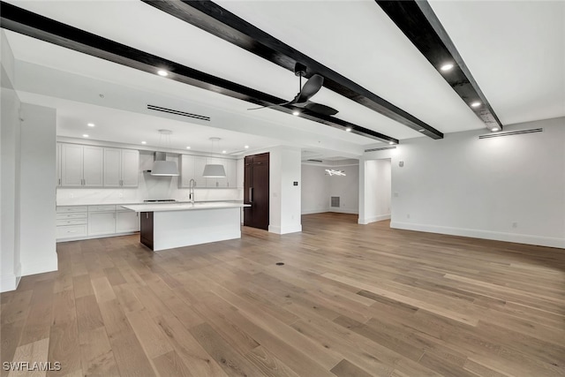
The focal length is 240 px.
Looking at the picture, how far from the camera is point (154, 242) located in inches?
197

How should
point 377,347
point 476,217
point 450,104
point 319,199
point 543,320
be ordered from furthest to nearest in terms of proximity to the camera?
point 319,199, point 476,217, point 450,104, point 543,320, point 377,347

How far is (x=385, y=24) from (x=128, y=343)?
3.67 m

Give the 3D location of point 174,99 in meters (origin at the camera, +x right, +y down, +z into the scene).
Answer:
(-1.88, -1.55, 4.17)

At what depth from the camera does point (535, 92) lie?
3971 mm

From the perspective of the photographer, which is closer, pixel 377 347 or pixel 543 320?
pixel 377 347

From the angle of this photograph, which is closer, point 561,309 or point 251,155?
point 561,309

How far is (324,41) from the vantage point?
256 cm

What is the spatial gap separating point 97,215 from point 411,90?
7553mm

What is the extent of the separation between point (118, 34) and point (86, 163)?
5170 mm

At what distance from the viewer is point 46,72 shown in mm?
3156

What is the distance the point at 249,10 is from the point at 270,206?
560cm

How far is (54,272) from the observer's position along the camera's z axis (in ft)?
12.1

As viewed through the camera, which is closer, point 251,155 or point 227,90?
point 227,90

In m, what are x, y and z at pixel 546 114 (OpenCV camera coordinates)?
(5.66, -1.59, 5.14)

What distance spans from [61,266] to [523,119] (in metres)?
9.79

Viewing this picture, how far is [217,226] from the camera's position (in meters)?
6.04

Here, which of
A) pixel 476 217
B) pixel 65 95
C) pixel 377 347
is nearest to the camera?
pixel 377 347

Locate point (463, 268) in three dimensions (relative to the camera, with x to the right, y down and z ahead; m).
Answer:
(3.00, 1.33, 3.97)

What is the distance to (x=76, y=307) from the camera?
2.64 meters

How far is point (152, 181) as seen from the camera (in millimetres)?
7562

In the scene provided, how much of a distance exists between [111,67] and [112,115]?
3.65 feet

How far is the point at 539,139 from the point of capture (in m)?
5.55
